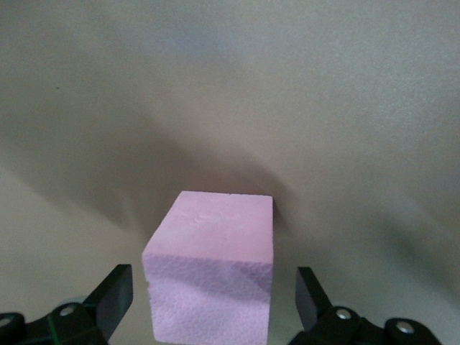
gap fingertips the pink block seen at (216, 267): 2.0 inches.
